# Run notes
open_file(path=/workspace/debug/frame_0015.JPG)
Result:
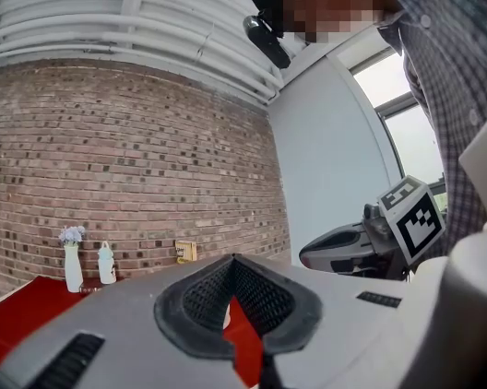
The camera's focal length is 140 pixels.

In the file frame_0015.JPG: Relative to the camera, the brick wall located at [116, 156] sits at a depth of 65 cm.
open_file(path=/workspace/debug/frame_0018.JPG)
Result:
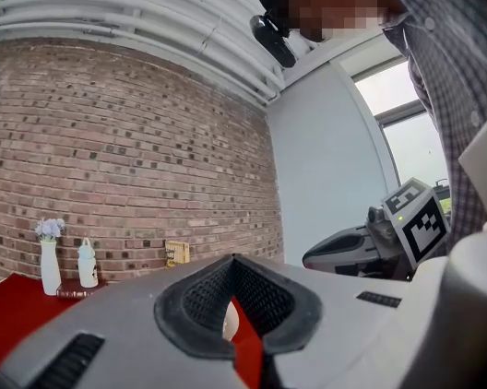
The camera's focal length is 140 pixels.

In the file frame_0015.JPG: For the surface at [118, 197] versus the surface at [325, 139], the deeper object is the surface at [325, 139].
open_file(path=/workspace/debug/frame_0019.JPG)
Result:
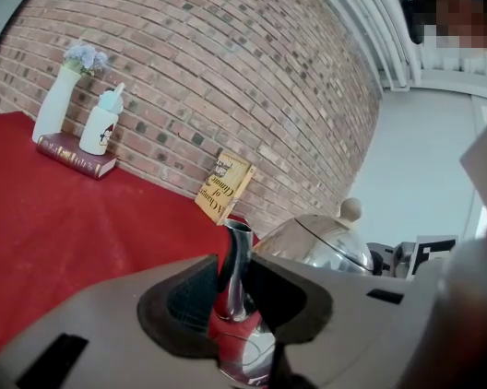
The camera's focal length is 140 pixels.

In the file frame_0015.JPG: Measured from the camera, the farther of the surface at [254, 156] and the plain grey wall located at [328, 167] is the surface at [254, 156].
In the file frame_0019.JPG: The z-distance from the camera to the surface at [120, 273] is 14 cm.
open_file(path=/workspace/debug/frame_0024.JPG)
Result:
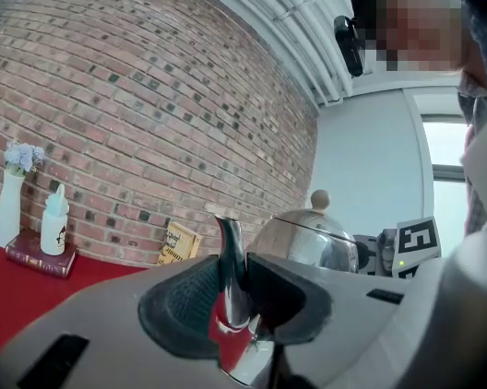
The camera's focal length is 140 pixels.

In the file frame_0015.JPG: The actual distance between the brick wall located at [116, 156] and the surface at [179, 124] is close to 53 cm.
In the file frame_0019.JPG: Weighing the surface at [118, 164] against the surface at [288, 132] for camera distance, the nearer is the surface at [118, 164].
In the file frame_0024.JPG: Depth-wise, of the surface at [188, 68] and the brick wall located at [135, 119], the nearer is the brick wall located at [135, 119].
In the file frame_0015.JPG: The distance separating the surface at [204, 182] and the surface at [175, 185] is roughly 22 cm.
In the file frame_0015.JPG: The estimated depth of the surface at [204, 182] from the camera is 102 cm.
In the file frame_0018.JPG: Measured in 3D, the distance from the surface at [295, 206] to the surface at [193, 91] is 148 cm.
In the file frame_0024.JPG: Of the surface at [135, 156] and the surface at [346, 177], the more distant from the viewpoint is the surface at [346, 177].
